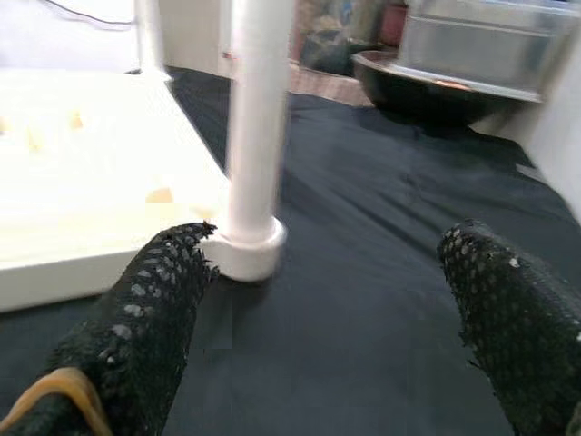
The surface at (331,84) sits 1.116 m from the camera.
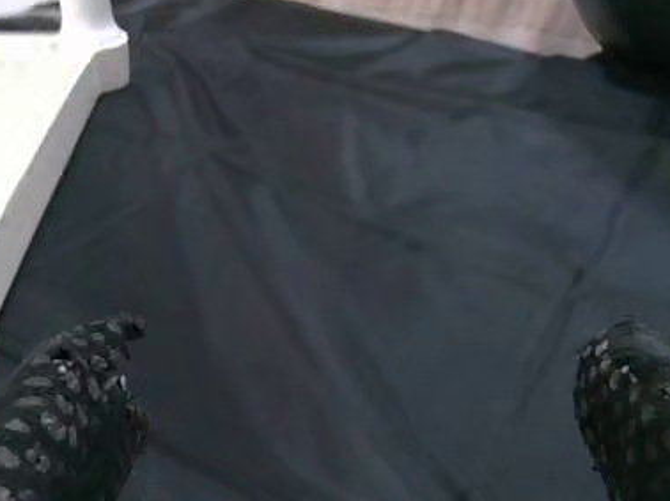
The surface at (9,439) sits 0.068 m from the camera.
